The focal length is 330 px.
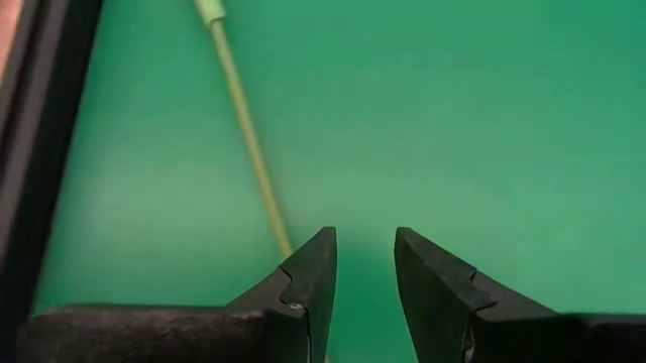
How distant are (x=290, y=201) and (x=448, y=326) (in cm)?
9.7

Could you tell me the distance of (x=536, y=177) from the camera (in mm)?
156

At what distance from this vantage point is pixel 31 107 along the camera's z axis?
5.51 inches

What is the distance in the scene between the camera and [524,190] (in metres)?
0.15

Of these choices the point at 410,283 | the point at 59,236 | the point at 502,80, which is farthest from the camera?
the point at 502,80

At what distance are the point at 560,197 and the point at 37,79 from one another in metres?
0.24

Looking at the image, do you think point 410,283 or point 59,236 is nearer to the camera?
point 410,283

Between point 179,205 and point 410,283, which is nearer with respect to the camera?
point 410,283

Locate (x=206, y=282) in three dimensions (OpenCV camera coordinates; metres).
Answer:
(-0.052, 0.043, 0.143)

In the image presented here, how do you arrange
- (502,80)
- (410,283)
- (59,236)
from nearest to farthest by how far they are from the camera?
(410,283) < (59,236) < (502,80)

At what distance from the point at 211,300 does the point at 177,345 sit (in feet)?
0.38

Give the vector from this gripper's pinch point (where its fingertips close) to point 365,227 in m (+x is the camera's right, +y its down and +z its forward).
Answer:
(0.008, 0.000, 0.040)

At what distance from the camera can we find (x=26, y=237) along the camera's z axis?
13.5cm

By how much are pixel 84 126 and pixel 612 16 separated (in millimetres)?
274

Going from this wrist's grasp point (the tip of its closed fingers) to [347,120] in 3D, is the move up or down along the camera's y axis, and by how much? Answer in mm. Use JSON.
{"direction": "up", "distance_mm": 50}

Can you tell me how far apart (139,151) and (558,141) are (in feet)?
0.66

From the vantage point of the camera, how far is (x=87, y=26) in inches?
6.20

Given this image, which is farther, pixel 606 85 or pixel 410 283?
pixel 606 85

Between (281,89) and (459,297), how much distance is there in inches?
5.08

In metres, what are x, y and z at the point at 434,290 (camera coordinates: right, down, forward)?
(0.024, 0.023, 0.071)

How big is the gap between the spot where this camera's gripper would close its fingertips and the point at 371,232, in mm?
41

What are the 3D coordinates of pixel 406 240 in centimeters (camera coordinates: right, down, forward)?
(2.2, 1.5, 9.1)

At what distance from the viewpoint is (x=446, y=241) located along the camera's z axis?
0.489 ft

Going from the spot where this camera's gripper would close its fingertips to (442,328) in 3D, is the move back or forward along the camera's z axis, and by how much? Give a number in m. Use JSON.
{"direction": "back", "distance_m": 0.042}

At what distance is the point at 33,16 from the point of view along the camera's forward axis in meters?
0.15

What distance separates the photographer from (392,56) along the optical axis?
0.540 feet

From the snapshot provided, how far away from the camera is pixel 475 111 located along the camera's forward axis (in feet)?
0.53
